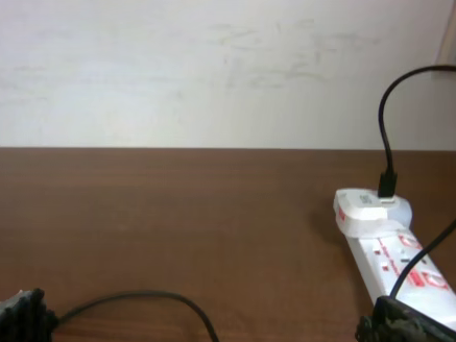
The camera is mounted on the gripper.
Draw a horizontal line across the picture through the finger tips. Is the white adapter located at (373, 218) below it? no
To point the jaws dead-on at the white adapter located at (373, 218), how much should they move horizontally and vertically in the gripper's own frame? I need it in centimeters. right: 16.1 cm, down: 9.9 cm
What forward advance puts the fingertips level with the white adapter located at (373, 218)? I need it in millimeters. 223 mm
